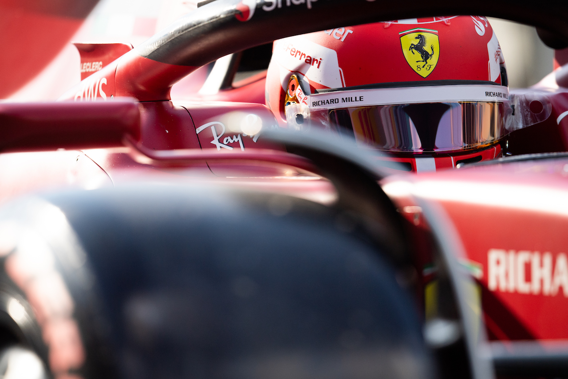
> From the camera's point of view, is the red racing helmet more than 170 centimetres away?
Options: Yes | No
No
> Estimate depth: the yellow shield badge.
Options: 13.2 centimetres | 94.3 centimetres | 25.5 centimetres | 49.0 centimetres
94.3 centimetres
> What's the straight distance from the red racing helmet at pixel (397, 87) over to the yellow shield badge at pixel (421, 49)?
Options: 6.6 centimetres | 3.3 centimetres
6.6 centimetres
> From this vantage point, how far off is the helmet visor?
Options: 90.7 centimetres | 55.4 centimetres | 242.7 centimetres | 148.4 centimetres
90.7 centimetres
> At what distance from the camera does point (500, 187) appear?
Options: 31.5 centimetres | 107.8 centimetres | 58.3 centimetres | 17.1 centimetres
58.3 centimetres
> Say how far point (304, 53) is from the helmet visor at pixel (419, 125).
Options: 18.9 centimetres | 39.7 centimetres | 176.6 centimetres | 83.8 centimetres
18.9 centimetres
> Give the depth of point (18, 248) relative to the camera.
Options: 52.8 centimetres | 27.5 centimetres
52.8 centimetres
